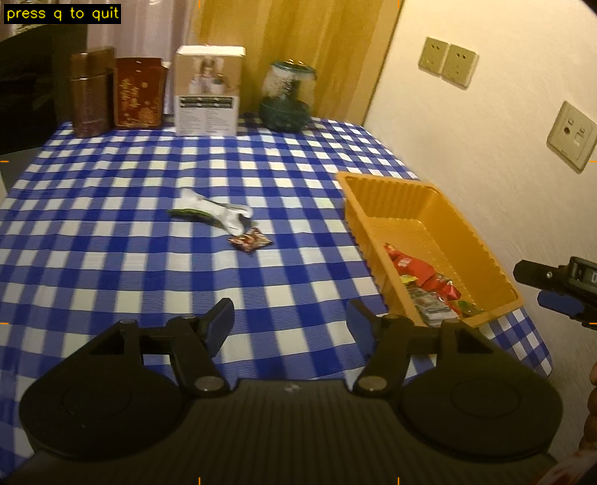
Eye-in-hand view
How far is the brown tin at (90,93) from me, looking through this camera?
41.1 centimeters.
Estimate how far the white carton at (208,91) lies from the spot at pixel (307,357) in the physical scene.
49.8 centimeters.
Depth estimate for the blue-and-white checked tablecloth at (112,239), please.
30.3 centimeters.
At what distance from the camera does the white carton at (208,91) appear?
48.4 centimeters.
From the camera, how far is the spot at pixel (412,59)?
55.9 centimeters.
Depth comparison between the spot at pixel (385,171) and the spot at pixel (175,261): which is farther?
The spot at pixel (385,171).
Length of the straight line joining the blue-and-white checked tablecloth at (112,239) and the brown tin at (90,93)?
37.2 centimeters.
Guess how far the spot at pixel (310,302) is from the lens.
30.1 centimeters.
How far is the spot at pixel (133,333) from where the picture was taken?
7.8 centimeters.
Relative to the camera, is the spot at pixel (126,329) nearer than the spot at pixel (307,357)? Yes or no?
Yes.
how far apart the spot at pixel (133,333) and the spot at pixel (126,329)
0.5 centimeters.
